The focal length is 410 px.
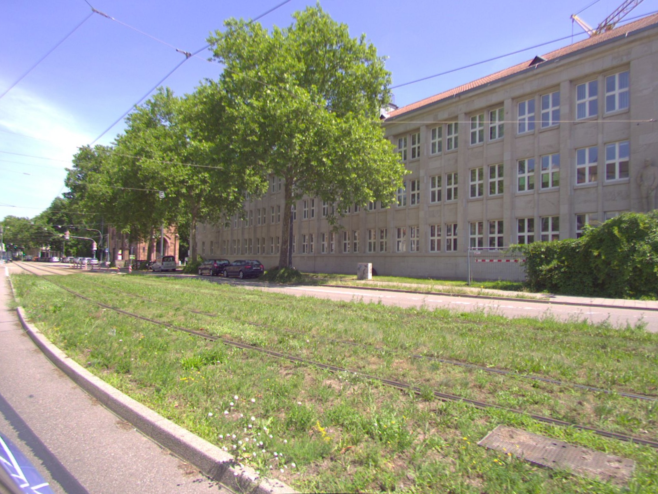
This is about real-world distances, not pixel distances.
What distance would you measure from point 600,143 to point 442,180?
9.88 meters

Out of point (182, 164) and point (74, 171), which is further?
point (74, 171)

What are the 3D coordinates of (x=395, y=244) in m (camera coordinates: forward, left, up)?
(32.59, -5.29, 0.19)

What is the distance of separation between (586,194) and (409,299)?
1316 cm

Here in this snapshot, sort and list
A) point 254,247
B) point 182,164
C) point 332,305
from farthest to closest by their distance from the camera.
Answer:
1. point 254,247
2. point 182,164
3. point 332,305

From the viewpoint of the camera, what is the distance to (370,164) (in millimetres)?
20923

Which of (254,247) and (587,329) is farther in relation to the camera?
(254,247)

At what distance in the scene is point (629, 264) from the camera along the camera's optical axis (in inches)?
600

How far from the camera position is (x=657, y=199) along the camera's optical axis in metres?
19.2

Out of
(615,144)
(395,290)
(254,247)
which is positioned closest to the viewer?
(395,290)

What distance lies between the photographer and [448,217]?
28713 millimetres

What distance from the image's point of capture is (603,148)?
21.3 meters

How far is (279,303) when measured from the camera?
12.0 metres

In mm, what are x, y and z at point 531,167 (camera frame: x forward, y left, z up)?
(26876, -13354, 5099)

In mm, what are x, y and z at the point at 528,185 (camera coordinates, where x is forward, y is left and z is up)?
(24528, -12000, 3592)

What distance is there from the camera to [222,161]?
2333 cm

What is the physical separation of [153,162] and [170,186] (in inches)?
94.3

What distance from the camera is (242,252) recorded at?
53.3 metres

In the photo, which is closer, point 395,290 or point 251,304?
point 251,304

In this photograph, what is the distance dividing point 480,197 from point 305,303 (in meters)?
18.8

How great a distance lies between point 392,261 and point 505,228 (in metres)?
9.44

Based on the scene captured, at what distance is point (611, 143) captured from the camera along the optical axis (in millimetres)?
21157

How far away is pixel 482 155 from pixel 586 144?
6137 millimetres
